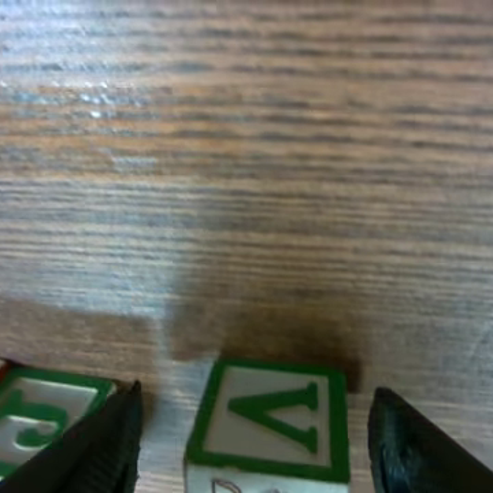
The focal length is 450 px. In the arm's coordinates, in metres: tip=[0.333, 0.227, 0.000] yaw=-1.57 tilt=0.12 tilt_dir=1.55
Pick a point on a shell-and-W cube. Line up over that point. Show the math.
Shell-and-W cube: pixel (267, 445)
Where the gripper would land: (255, 408)
Gap right in the picture ≈ 0.004 m
Gap up in the picture ≈ 0.003 m
Picture right, in the arm's axes = (cos(yaw), sin(yaw)) = (cos(-1.57), sin(-1.57)) = (0.001, -1.000)
Picture up, in the arm's axes = (-sin(yaw), cos(yaw)) = (1.000, 0.001)
Move = gap right * picture right + gap up * picture up = 0.004 * (0.001, -1.000) + 0.003 * (1.000, 0.001) = (0.003, -0.004) m
New position = tip + move = (0.333, 0.227) + (0.003, -0.004) = (0.336, 0.223) m
Distance to move = sqrt(0.003^2 + (-0.004)^2) = 0.005 m
Lined up before moving (within 0.02 m)? 0.005 < 0.02, so yes
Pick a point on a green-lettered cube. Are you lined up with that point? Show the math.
Green-lettered cube: pixel (39, 401)
Where the gripper would land: (255, 408)
Gap right in the picture ≈ -0.052 m
Gap up in the picture ≈ -0.006 m
Picture right, in the arm's axes = (cos(yaw), sin(yaw)) = (cos(-1.57), sin(-1.57)) = (0.001, -1.000)
Picture up, in the arm's axes = (-sin(yaw), cos(yaw)) = (1.000, 0.001)
Move = gap right * picture right + gap up * picture up = -0.052 * (0.001, -1.000) + (-0.006) * (1.000, 0.001) = (-0.006, 0.052) m
New position = tip + move = (0.333, 0.227) + (-0.006, 0.052) = (0.327, 0.279) m
Distance to move = sqrt((-0.006)^2 + 0.052^2) = 0.052 m
Lined up (within 0.02 m)? 0.052 >= 0.02, so no
